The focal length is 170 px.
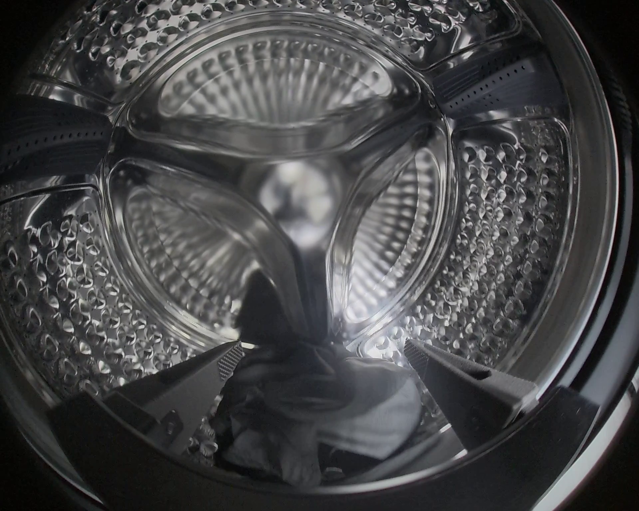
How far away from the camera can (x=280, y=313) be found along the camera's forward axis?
22.3 centimetres

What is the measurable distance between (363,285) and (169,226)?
10.39 inches

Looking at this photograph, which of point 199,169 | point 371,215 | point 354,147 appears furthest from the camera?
point 371,215

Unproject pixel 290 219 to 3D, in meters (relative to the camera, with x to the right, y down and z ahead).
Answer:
(-0.030, -0.037, 0.174)

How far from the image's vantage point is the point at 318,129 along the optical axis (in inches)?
5.93

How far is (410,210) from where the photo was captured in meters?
0.239

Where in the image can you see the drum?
[512, 219]

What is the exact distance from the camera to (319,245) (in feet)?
0.620

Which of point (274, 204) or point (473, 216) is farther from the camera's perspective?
point (473, 216)

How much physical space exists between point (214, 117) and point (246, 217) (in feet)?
0.372

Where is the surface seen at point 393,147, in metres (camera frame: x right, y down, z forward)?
(0.093, -0.134, 0.184)

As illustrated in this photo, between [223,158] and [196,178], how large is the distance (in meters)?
0.035

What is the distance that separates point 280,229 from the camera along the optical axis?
0.576ft

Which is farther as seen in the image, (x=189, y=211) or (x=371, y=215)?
(x=371, y=215)

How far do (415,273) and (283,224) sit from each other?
23.2 cm

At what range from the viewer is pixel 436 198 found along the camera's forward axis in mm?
235

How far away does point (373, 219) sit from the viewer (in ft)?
0.709

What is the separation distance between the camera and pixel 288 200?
167 millimetres
